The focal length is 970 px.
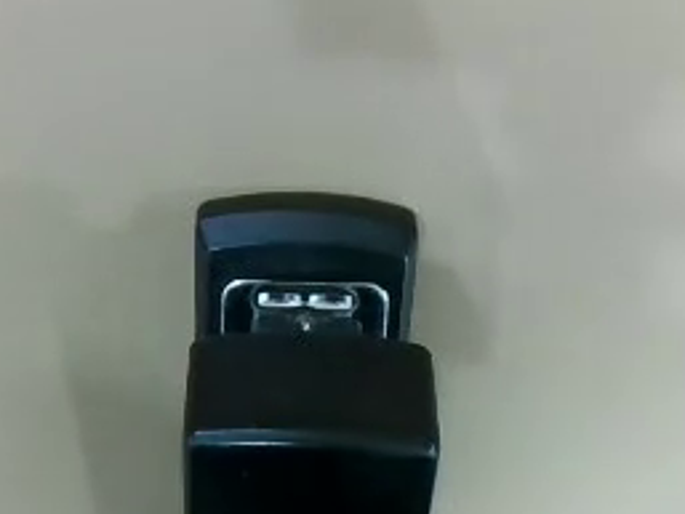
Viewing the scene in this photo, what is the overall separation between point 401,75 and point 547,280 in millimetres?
39

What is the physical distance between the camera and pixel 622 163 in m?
0.144

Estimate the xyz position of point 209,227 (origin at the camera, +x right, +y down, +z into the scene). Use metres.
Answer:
(-0.019, -0.004, 0.138)

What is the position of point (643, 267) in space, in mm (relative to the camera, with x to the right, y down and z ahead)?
(48, 1, 149)

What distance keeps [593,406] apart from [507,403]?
0.015 m

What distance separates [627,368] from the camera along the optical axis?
15.5cm

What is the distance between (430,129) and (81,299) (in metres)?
0.059

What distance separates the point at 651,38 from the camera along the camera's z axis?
5.41 inches

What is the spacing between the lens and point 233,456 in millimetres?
98

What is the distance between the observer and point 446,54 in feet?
0.450

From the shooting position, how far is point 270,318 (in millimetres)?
141

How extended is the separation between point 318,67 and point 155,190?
0.099 feet

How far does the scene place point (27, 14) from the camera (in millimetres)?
132

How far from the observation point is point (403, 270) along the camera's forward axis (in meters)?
0.141

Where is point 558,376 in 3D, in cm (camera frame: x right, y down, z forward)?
(3.5, 1.9, 15.5)

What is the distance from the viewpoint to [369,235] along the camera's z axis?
13.9 centimetres

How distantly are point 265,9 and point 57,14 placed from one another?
30 mm

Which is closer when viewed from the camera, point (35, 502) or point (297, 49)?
point (297, 49)

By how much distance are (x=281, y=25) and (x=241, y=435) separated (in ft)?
0.207

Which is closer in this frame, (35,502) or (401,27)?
(401,27)
